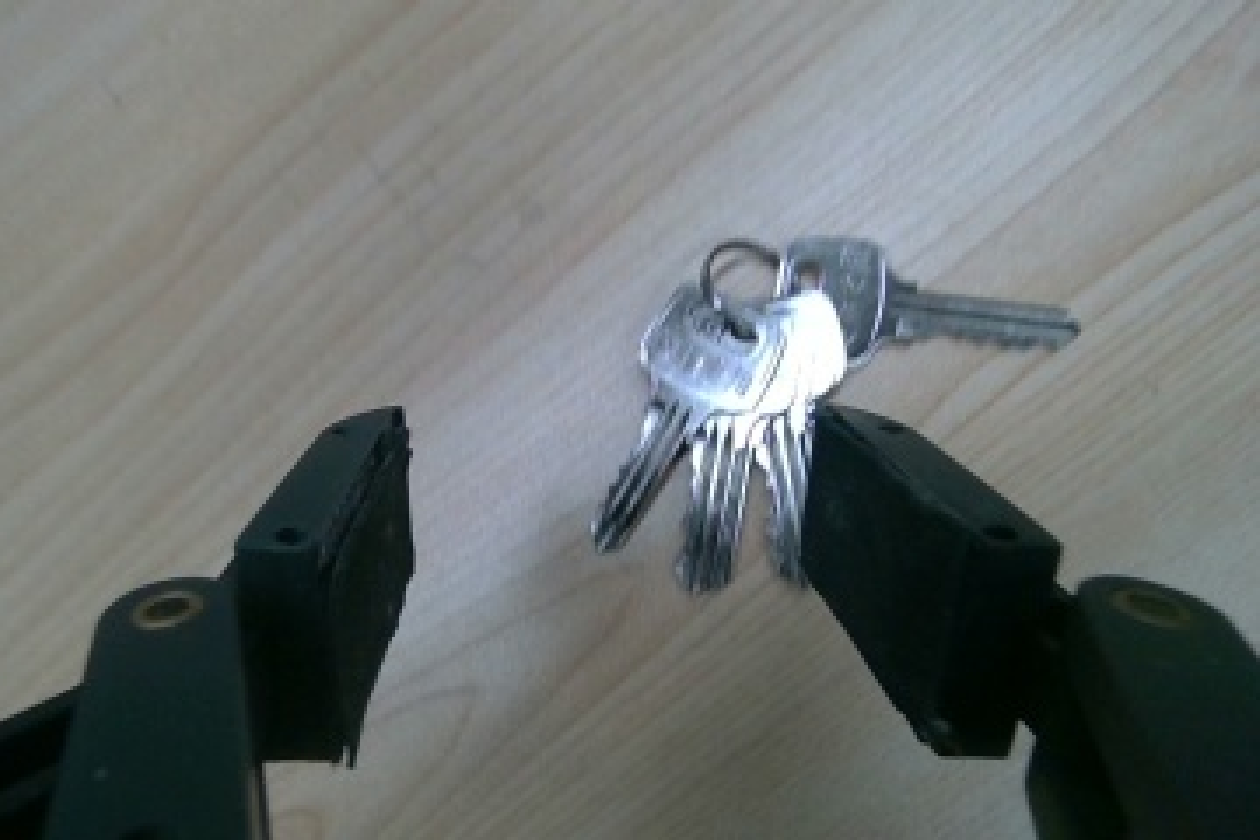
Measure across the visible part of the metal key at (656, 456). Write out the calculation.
Physical size ~ 5.0 cm
Opposite edges: (609, 551), (728, 314)
Size in pixels = sqrt((728 - 609)**2 + (551 - 314)**2) = 265 px
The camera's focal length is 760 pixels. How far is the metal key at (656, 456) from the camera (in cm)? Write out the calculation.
Depth = focal length * physical size / size in pixels = 760 * 5.0 / 265 = 14.3 cm
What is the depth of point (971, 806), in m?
0.12
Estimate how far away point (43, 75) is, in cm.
19.1
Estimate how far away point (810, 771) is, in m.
0.13
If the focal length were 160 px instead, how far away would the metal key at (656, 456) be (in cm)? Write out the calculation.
Depth = focal length * physical size / size in pixels = 160 * 5.0 / 265 = 3.0 cm
